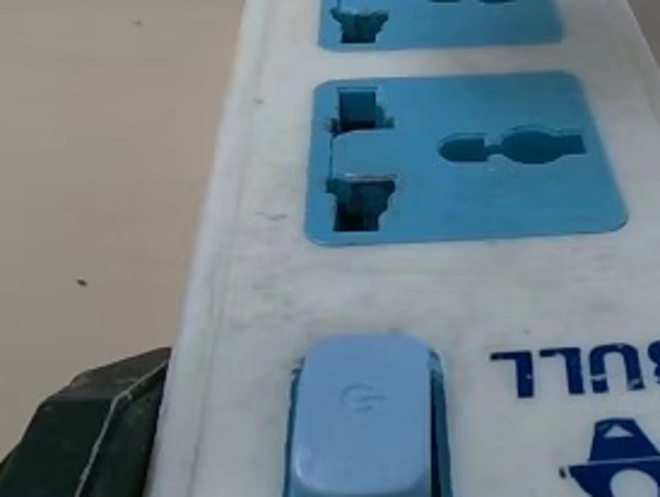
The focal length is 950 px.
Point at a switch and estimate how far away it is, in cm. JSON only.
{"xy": [362, 433], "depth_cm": 6.8}
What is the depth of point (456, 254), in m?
0.088
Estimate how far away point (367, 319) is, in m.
0.082
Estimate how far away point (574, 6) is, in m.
0.129
